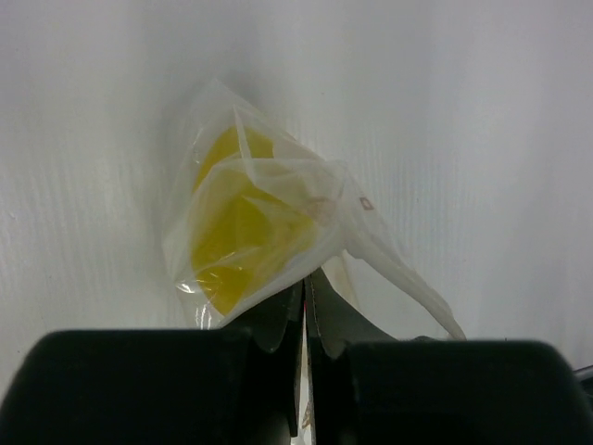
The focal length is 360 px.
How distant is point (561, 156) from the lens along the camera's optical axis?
0.285 metres

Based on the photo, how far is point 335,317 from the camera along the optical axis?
0.286 feet

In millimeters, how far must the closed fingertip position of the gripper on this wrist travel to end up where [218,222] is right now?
58

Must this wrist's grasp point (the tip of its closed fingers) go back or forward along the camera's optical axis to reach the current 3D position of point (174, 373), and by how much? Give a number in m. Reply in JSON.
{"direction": "back", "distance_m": 0.117}

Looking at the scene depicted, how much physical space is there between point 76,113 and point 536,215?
32.2cm

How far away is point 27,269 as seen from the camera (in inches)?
6.94

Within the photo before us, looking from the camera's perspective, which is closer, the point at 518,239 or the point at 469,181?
the point at 469,181

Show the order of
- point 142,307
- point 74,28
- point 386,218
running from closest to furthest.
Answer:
point 74,28 → point 142,307 → point 386,218

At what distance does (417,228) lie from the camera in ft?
0.823

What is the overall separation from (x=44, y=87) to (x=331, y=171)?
0.150 metres

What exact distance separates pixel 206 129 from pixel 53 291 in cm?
11.4

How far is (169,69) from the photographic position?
18.2 cm

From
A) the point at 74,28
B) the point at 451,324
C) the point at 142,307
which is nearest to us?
the point at 74,28

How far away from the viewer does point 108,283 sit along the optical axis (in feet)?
0.624

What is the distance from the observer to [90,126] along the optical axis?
17.5 centimetres

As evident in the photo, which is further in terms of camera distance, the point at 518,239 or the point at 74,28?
the point at 518,239

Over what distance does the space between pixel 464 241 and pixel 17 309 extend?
27.9 centimetres

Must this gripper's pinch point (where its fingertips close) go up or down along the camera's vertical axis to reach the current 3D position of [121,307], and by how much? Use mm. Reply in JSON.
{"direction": "down", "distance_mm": 26}

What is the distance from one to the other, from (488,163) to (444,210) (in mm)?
50

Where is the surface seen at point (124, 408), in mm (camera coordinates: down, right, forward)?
(16, -15, 30)

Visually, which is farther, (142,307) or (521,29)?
(521,29)

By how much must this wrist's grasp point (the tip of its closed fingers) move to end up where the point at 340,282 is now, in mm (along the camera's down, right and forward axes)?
(20, 25, 91)

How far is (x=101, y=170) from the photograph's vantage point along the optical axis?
0.180 m

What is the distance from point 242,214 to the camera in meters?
0.179

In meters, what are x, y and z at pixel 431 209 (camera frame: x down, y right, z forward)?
(-0.010, 0.091, 0.252)

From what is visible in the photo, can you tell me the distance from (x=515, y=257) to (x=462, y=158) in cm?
10.0

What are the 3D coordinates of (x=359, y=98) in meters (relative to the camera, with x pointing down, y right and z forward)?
(-0.075, 0.035, 0.219)
